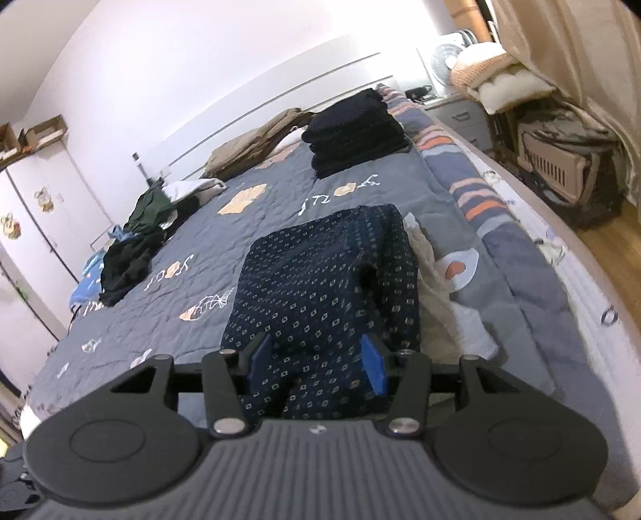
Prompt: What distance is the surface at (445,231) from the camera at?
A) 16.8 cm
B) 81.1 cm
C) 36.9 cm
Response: C

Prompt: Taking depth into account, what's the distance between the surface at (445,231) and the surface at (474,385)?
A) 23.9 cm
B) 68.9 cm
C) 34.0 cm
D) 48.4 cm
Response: C

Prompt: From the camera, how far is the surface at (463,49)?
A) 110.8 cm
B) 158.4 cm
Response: A

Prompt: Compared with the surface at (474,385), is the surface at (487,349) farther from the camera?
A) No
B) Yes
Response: B

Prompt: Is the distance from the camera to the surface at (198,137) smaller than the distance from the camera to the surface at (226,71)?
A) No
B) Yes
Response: A

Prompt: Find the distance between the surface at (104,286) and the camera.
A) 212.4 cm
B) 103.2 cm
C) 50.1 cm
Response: B

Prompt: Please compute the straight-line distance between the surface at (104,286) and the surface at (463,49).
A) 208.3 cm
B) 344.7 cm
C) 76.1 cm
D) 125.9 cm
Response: A

